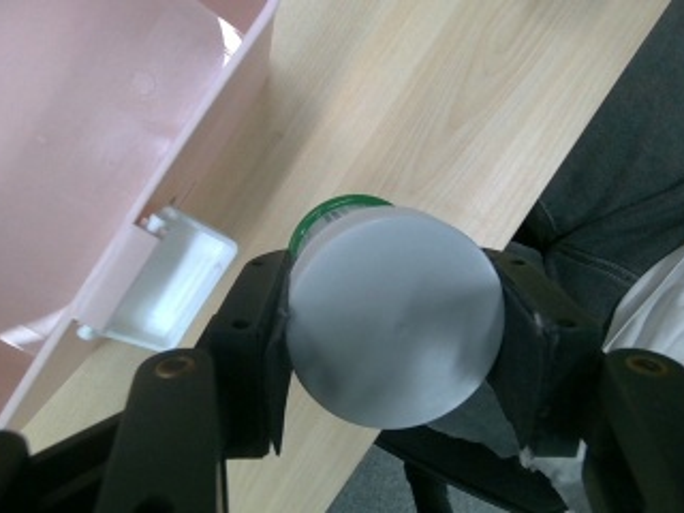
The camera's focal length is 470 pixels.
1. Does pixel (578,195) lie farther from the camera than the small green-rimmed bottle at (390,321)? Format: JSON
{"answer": true}
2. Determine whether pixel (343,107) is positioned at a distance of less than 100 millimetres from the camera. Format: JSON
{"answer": false}
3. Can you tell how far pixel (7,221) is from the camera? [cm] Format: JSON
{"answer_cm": 23.4}
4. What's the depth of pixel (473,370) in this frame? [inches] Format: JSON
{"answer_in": 3.6}
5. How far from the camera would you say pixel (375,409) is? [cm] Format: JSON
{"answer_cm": 9.1}
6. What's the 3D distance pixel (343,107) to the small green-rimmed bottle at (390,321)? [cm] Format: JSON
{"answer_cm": 19.3}
